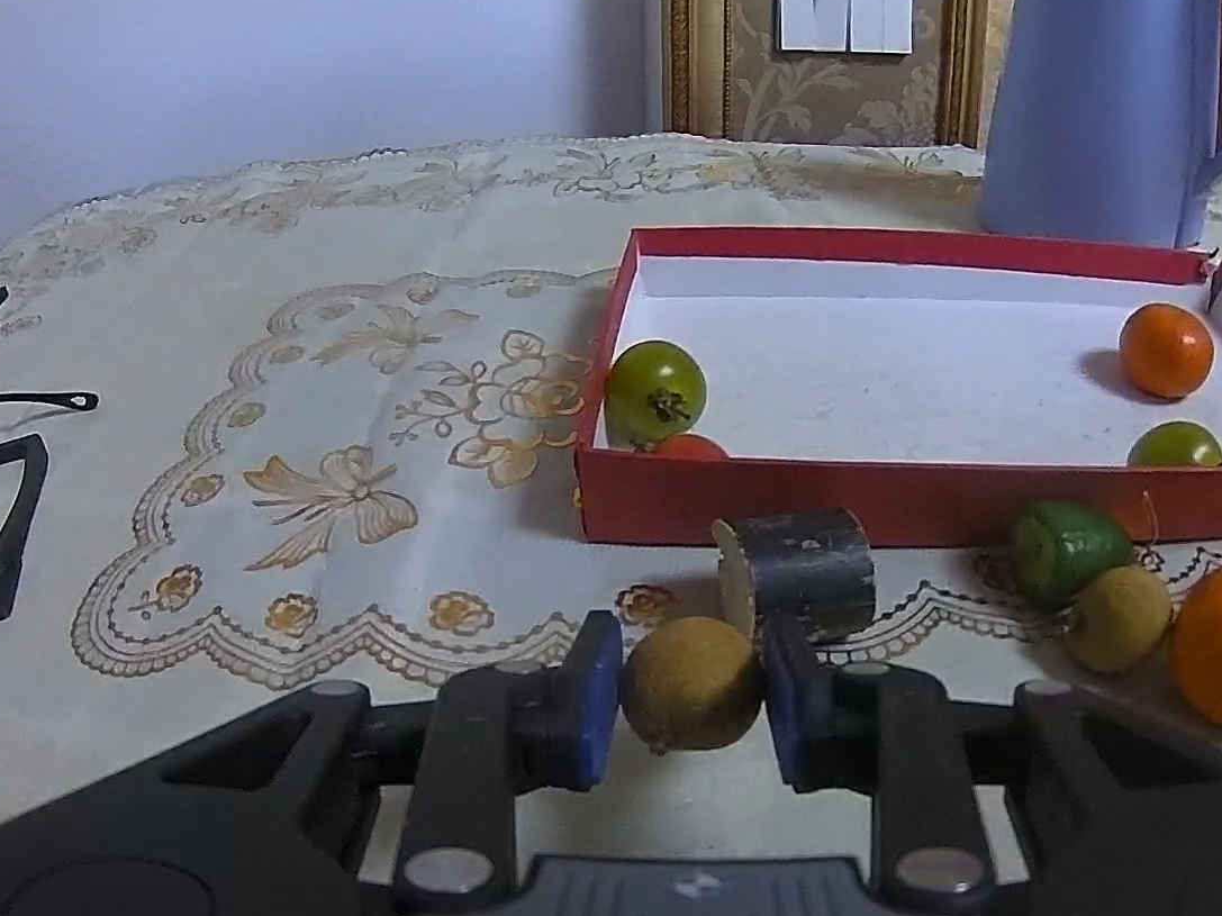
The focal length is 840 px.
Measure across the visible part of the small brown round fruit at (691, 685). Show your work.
Real size ≈ 2.2 cm
Edge pixels: (686, 619), (696, 750)
Apparent size = √((696 − 686)² + (750 − 619)²) = 131 px
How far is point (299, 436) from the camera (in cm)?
29.7
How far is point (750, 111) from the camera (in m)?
0.92
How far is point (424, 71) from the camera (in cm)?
88.3
